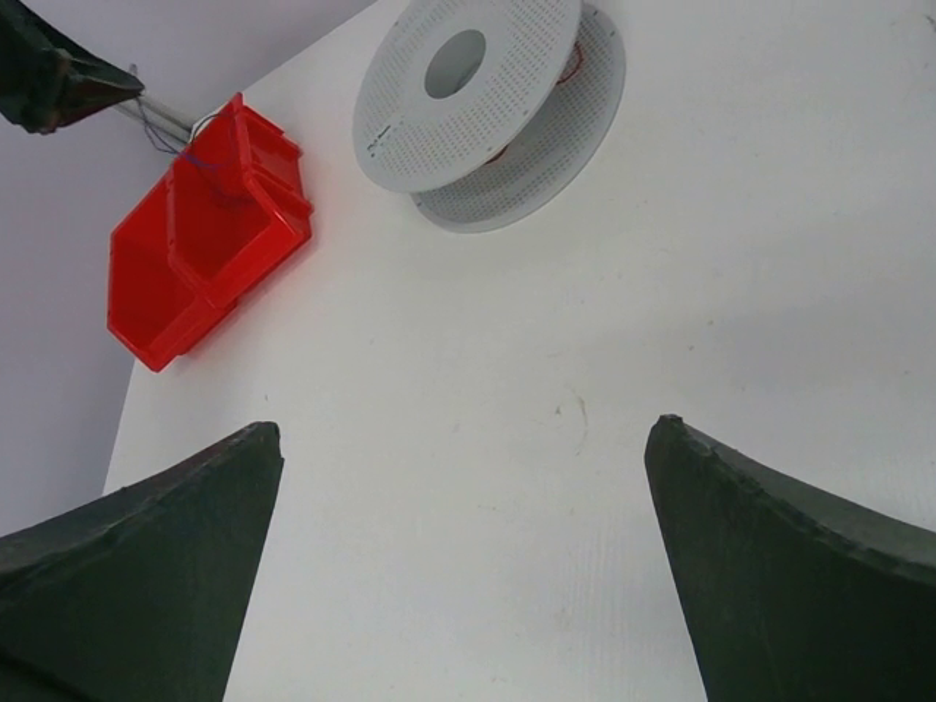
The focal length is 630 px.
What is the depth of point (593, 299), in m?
0.390
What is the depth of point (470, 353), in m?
0.439
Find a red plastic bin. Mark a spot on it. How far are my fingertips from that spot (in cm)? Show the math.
Where the fingertips would meet: pixel (461, 432), depth ≈ 14.9 cm
Red plastic bin: pixel (218, 223), depth ≈ 67.0 cm
Forward = object depth - fingertip depth = 67.0 - 14.9 = 52.1 cm
Right of the fingertips ≈ -26.4 cm
Down from the fingertips ≈ -16.0 cm
Total distance = √(forward² + right² + down²) = √(52.1² + (-26.4)² + (-16.0)²) = 60.6 cm
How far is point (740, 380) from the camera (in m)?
0.322
